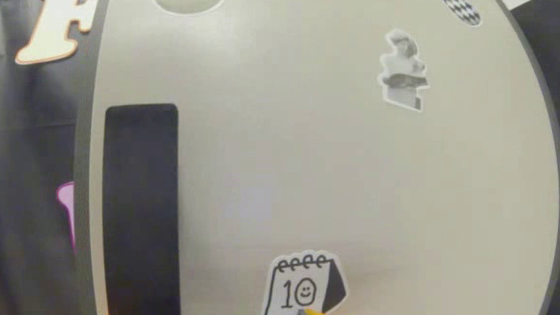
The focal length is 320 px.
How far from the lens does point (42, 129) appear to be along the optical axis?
562 mm

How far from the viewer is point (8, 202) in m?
0.514

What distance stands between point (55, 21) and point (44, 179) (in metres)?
0.476

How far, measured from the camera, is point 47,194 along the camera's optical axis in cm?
54.4

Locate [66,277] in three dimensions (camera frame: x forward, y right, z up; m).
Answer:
(0.517, -0.451, -0.291)

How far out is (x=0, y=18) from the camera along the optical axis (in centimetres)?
56.0

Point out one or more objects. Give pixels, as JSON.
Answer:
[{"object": "single dark vertical handle", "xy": [142, 248]}]

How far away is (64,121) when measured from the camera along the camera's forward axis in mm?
577

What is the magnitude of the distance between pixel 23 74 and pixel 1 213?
396 mm

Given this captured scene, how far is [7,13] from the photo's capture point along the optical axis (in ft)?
1.860

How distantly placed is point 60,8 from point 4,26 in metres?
0.193

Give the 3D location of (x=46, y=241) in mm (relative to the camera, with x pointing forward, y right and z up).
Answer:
(524, -497, -198)

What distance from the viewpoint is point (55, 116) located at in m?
0.574

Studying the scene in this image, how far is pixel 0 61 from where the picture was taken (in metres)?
0.550

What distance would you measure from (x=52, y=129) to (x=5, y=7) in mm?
552
